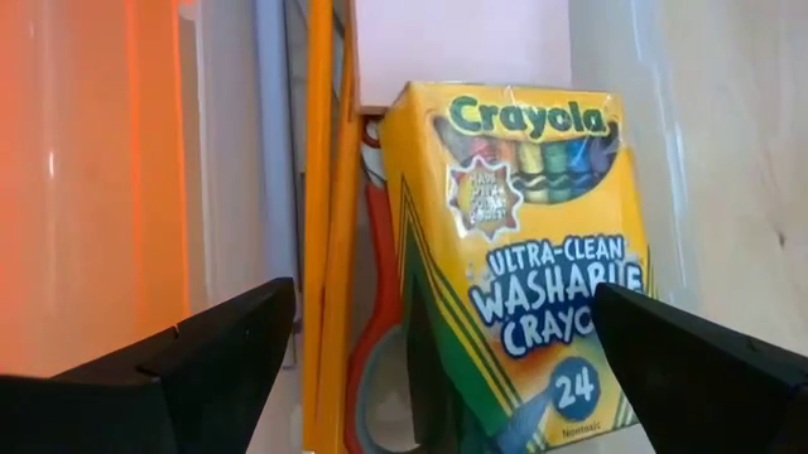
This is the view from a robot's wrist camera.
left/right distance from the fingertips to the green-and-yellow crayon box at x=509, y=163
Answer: Right: 15 millimetres
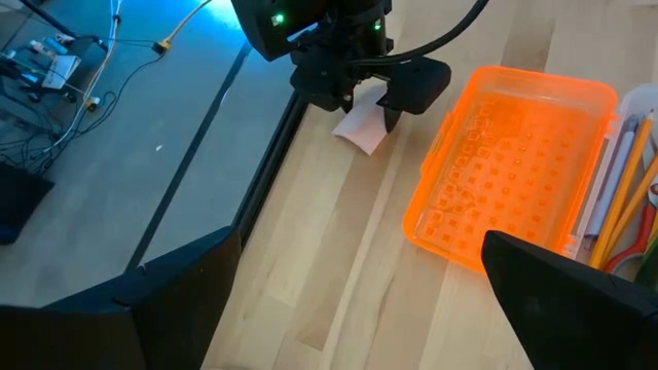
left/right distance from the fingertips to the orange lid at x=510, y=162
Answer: Right: 175 millimetres
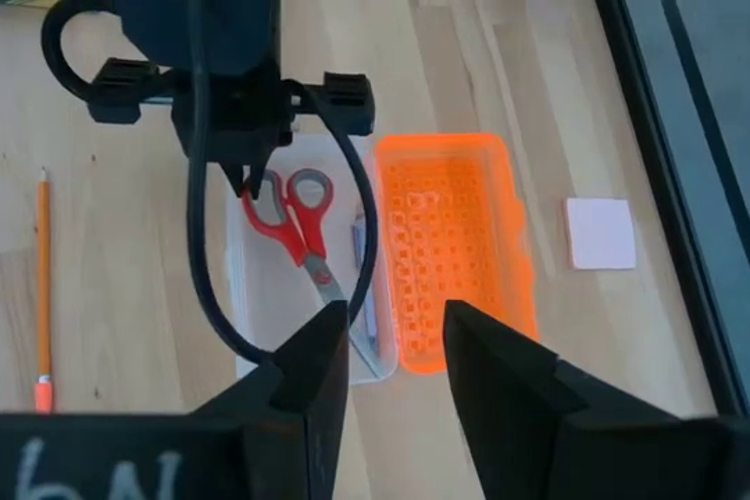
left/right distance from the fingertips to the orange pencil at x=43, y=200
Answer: Left: 266 millimetres
